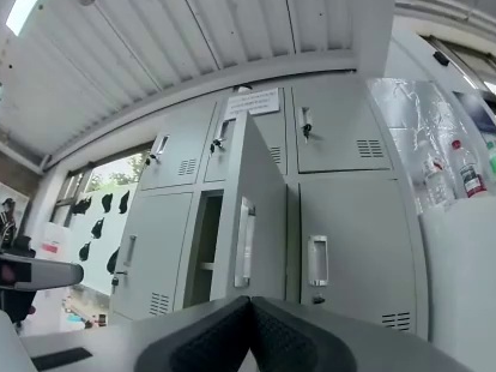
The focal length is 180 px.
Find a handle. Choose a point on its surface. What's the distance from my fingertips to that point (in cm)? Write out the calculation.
Where the fingertips would meet: at (244, 292), depth ≈ 10.7 cm
Handle: at (318, 241), depth ≈ 39.0 cm
Forward = object depth - fingertip depth = 39.0 - 10.7 = 28.3 cm
Right of the fingertips ≈ 14.7 cm
Down from the fingertips ≈ 2.4 cm
Distance = √(forward² + right² + down²) = √(28.3² + 14.7² + 2.4²) = 32.0 cm
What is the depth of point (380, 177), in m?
0.405
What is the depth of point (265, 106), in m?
0.616
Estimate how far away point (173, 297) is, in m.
0.432
